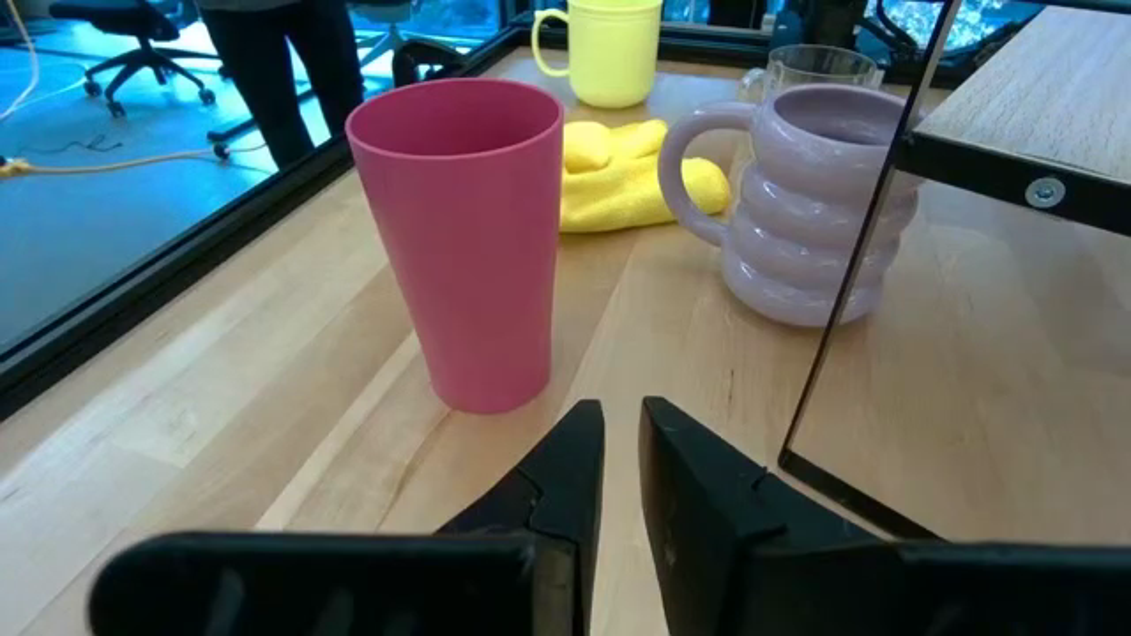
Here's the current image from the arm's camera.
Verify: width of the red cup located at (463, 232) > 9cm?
no
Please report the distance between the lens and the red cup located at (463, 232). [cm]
It's 19.8cm away.
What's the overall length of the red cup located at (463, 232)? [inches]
That's around 5.7in.
